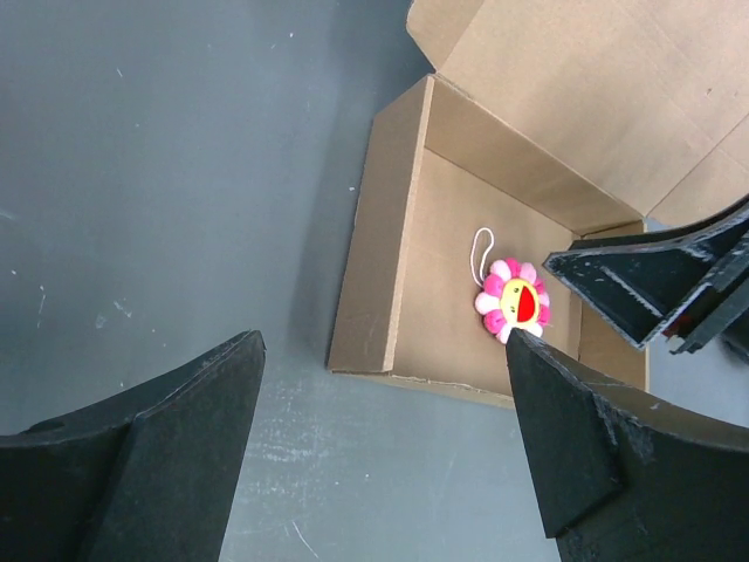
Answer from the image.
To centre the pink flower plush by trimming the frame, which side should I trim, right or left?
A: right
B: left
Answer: B
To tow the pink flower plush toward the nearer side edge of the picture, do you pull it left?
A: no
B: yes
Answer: A
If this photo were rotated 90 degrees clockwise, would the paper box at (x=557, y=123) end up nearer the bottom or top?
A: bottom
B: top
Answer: A
